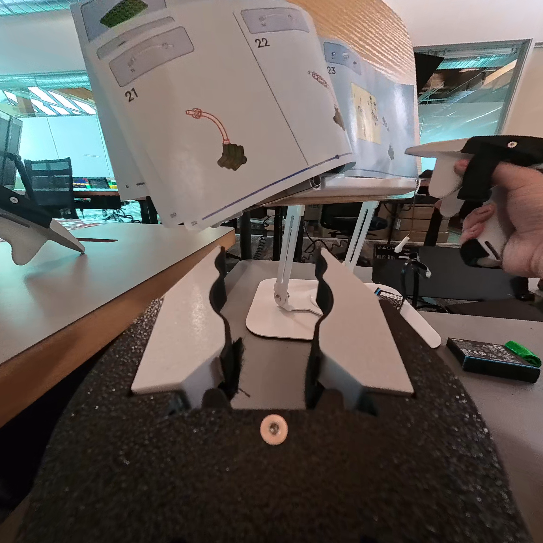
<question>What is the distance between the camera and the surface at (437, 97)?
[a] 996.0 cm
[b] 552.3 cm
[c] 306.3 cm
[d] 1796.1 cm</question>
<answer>[c]</answer>
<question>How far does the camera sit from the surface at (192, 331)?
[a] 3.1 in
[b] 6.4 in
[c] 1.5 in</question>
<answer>[a]</answer>
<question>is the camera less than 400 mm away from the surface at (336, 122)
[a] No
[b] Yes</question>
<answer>[b]</answer>
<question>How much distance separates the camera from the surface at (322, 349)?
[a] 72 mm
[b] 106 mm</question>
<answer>[a]</answer>
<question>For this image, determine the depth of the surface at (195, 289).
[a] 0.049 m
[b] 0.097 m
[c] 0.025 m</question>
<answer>[b]</answer>
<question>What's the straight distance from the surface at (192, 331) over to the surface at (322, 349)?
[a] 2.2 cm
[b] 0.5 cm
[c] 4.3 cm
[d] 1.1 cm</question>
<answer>[c]</answer>
